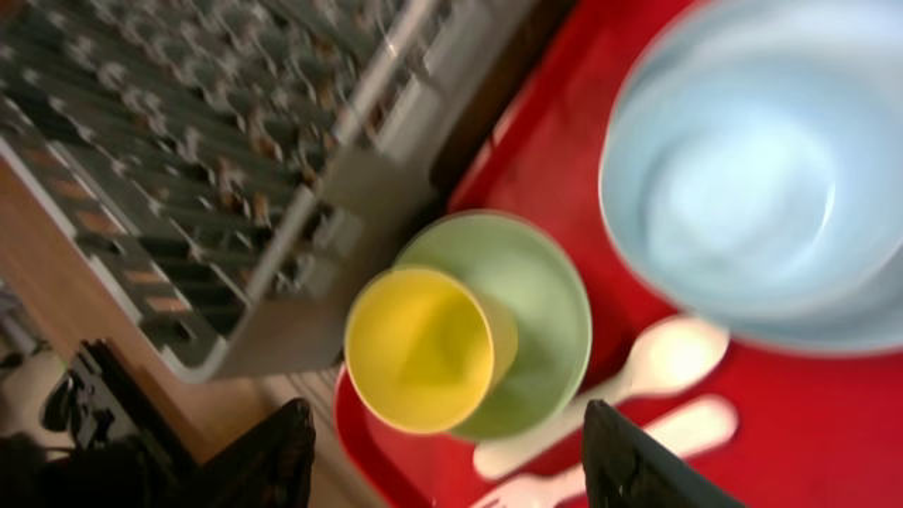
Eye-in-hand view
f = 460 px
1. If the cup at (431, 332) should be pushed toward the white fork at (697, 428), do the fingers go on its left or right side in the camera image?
Left
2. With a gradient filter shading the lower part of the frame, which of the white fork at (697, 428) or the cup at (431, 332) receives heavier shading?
The white fork
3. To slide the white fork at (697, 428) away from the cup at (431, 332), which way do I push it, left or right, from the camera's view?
Right
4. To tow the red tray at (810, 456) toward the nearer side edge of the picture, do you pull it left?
No
